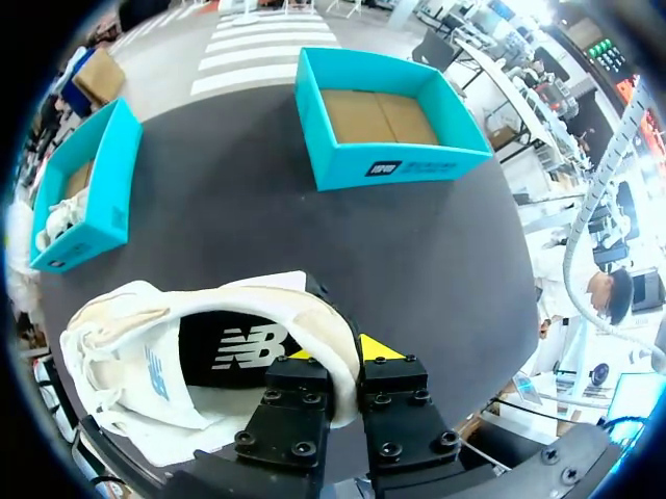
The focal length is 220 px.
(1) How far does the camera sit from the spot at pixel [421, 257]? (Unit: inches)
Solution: 17.0 in
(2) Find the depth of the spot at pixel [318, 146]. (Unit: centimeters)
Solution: 31.8 cm
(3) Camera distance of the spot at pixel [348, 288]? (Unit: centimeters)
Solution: 37.9 cm
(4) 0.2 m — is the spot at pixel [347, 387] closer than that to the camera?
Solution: yes
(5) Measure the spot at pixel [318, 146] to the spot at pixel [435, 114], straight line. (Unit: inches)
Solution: 15.5 in
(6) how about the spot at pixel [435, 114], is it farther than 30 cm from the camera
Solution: yes
